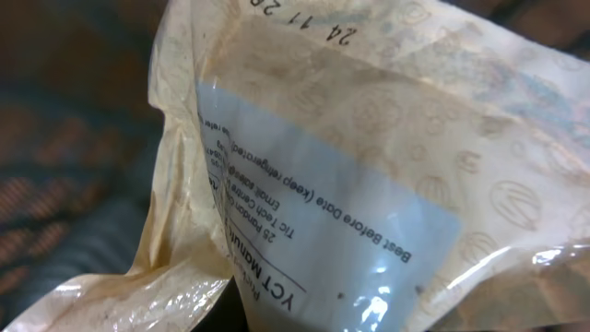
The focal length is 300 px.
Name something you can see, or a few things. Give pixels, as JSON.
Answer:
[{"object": "beige plastic packet", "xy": [370, 166]}]

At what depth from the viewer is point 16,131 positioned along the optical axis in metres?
0.225
